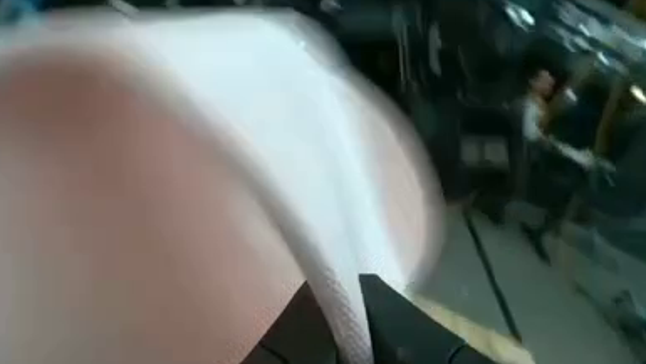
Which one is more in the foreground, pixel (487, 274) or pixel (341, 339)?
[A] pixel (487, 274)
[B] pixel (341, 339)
B
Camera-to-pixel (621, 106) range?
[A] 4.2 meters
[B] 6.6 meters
A
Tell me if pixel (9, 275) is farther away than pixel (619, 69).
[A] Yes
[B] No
B
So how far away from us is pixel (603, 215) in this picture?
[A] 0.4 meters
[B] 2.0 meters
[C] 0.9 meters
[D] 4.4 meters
D
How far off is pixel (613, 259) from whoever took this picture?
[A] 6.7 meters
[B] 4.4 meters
B
